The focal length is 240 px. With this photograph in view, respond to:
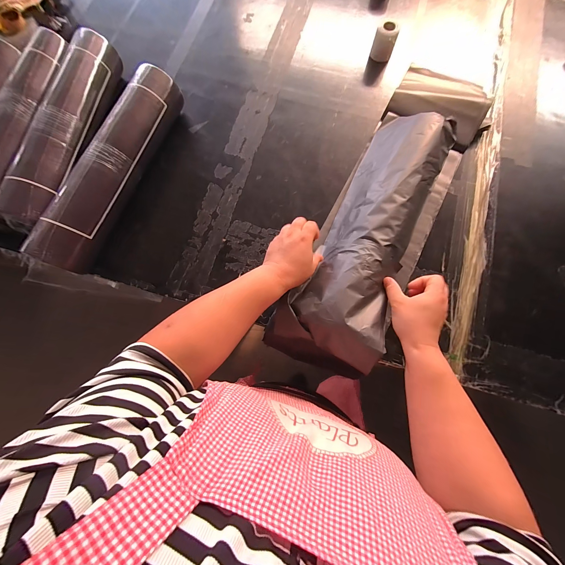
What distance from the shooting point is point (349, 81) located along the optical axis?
641 mm

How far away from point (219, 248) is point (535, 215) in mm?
719

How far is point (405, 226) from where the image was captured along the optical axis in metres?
0.438

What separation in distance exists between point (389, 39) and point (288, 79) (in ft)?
0.893

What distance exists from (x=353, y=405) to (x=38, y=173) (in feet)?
2.873

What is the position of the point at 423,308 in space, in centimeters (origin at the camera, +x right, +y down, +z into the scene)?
(19.8, 3.7, 34.5)

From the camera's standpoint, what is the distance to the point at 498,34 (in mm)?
684

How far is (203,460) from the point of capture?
0.190m

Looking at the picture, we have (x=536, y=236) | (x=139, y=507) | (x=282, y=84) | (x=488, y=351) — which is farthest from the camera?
(x=282, y=84)

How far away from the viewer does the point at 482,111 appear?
1.832 feet

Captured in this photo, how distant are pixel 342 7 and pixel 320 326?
942 mm

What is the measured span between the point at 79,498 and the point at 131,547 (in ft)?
0.140

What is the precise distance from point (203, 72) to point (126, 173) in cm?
38.5

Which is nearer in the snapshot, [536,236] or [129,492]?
[129,492]

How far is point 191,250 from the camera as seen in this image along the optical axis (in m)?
0.542

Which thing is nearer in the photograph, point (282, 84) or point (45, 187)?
point (45, 187)

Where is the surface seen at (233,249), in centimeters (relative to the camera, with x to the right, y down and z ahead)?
(-10.8, -7.2, 54.2)

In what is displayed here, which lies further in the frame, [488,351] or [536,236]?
[536,236]

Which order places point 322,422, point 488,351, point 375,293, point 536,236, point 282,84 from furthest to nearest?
point 282,84
point 536,236
point 488,351
point 375,293
point 322,422

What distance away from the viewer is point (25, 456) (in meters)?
0.167

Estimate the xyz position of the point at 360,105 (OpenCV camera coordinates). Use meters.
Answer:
(0.199, -0.449, 0.623)

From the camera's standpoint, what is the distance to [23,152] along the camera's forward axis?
1.703ft

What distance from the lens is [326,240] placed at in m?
0.513
